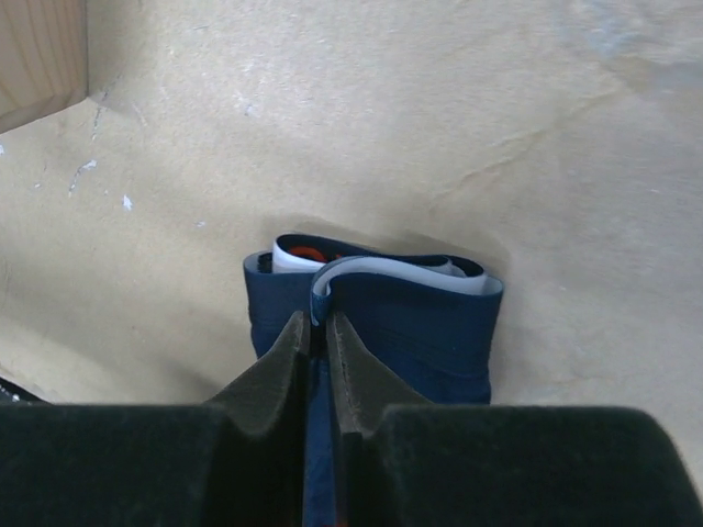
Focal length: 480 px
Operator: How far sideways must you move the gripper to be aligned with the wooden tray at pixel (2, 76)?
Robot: left by 0.097 metres
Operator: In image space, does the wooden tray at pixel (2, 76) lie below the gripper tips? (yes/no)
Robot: no
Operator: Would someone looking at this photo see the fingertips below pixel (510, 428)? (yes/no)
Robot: no
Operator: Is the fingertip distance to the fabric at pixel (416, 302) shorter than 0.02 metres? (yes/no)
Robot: no
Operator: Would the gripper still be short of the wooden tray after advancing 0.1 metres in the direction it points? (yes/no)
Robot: no
